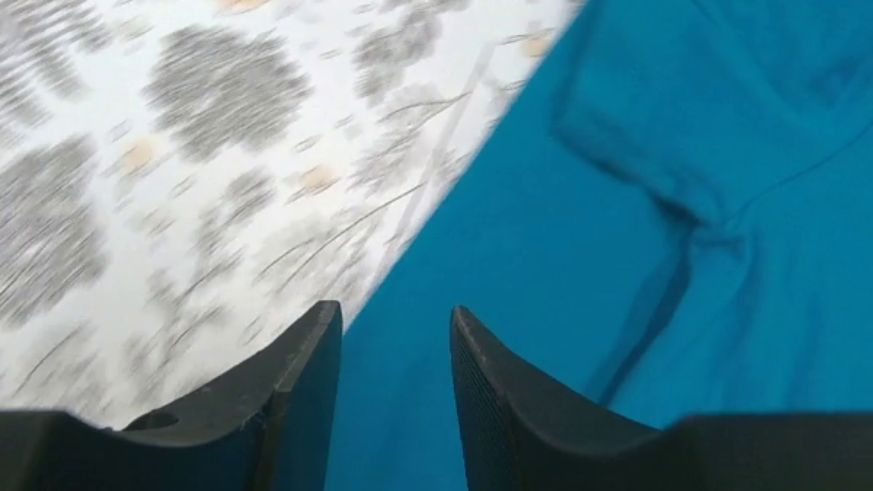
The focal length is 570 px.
(1) Relative to the gripper, how far over to the left or right is the blue t-shirt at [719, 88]? Round it.
Solution: The sideways correction needed to align the end effector with the blue t-shirt is 13 cm right.
(2) What distance along the pointing axis separates the jaws from the blue t-shirt? Round it.
Solution: The along-axis distance from the fingertips to the blue t-shirt works out to 11 cm.
